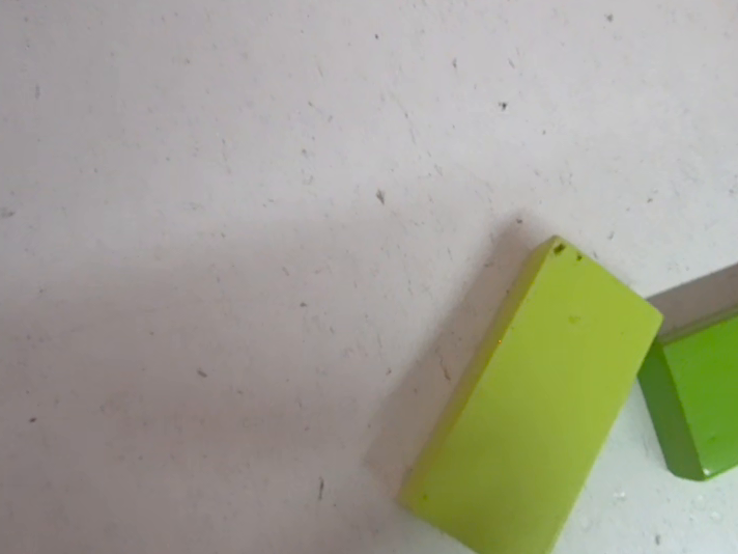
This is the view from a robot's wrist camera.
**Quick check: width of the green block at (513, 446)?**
About 3.1 centimeters across.

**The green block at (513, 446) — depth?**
13.6 centimeters or so.

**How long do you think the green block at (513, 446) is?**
5.8 centimeters, roughly.

